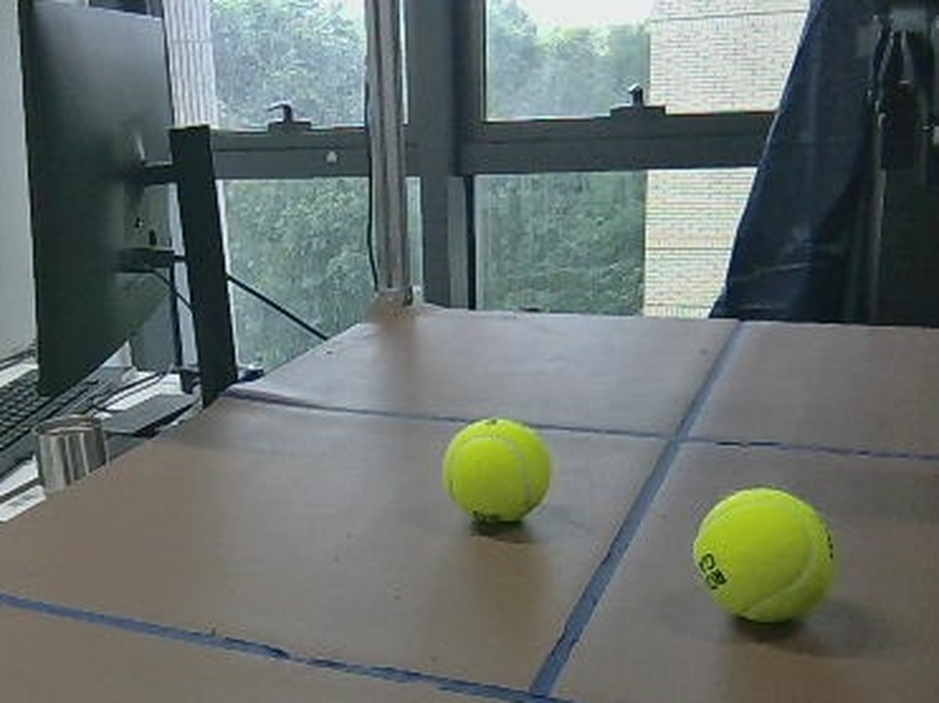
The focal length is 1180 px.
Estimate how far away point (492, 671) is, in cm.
58.0
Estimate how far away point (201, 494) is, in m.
0.844
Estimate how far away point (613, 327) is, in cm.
125.6
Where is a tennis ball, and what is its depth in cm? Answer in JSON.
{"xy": [765, 552], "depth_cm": 58.4}
